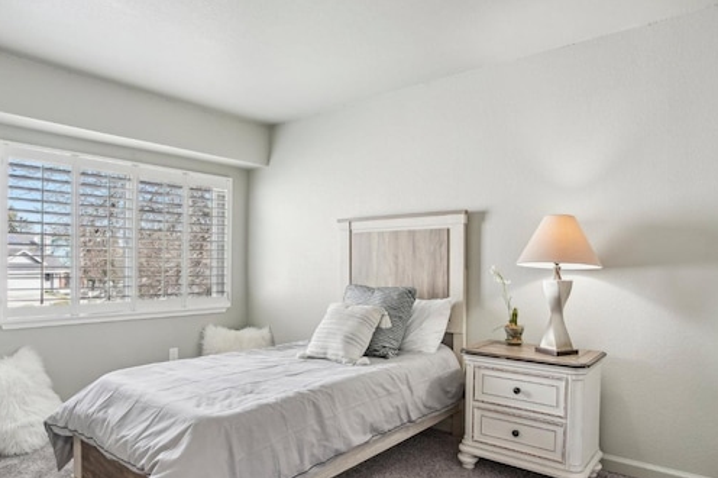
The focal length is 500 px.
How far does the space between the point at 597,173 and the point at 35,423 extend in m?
3.80

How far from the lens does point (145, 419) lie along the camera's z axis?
2039 mm

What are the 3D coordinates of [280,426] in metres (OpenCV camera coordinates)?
(-0.33, 0.79, 2.08)

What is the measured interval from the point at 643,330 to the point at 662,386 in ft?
1.00

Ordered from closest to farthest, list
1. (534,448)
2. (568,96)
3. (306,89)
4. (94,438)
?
(94,438)
(534,448)
(568,96)
(306,89)

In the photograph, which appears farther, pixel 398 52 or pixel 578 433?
pixel 398 52

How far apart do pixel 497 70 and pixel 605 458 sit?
250 centimetres

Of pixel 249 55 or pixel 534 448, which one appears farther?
pixel 249 55

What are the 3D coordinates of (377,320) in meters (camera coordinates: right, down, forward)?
(0.11, 0.52, 3.12)

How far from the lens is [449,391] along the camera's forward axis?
10.3 feet

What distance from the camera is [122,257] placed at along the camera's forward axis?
4.07m

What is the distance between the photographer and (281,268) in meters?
4.74

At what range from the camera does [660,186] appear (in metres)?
2.77

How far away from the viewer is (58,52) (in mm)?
3201

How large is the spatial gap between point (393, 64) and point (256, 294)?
8.64 feet

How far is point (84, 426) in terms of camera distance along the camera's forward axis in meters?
2.26

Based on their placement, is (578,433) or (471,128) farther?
(471,128)

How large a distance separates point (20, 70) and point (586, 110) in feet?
11.8

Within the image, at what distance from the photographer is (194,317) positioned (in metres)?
4.58

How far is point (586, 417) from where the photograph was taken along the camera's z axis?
2.59m

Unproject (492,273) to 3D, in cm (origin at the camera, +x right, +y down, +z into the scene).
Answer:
(90, 23, 335)

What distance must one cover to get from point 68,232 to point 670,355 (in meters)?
4.07

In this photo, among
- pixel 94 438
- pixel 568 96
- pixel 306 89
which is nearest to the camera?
pixel 94 438
